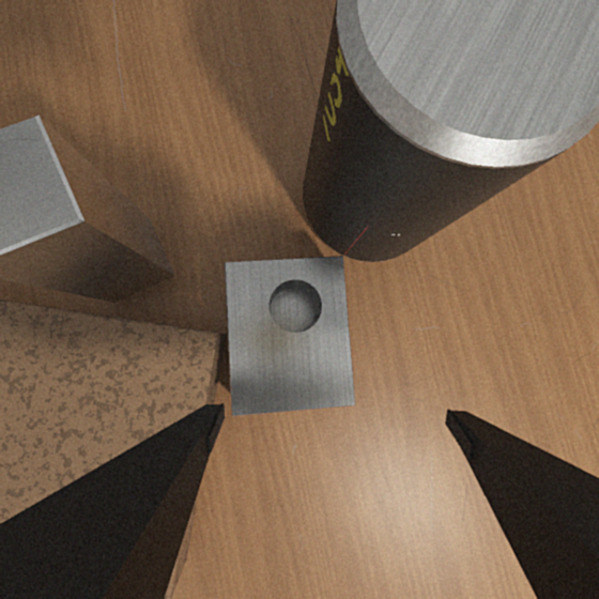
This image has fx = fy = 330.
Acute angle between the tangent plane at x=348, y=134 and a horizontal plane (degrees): 90
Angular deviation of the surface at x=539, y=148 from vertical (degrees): 45
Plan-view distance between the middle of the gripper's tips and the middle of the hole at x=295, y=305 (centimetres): 3.8
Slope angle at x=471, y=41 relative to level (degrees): 0
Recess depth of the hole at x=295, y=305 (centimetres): 2.8
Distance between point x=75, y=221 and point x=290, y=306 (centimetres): 10.5
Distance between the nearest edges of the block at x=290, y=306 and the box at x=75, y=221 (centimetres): 3.0
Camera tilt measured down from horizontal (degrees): 82
